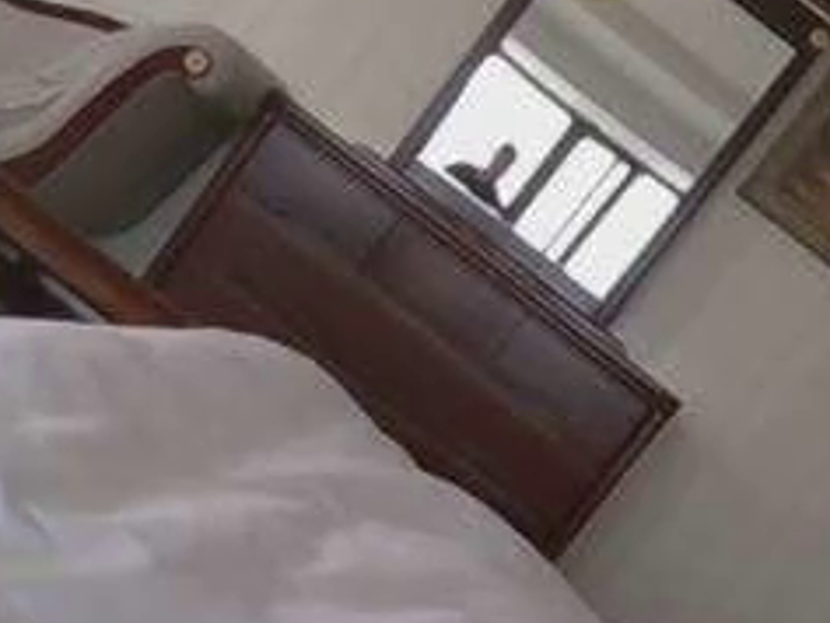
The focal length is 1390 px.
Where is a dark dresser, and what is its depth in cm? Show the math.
Position in the image: (309, 246)
Edge pixels: (209, 185), (626, 463)
Span in pixels = √((626 − 209)² + (463 − 185)²) = 501 px
Real span ≈ 112.6 cm
Distance from the camera = focal length × real span / span in pixels = 1390 × 112.6 / 501 = 312.4 cm
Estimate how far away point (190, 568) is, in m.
0.767
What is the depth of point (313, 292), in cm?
311.8
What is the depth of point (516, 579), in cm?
135.5
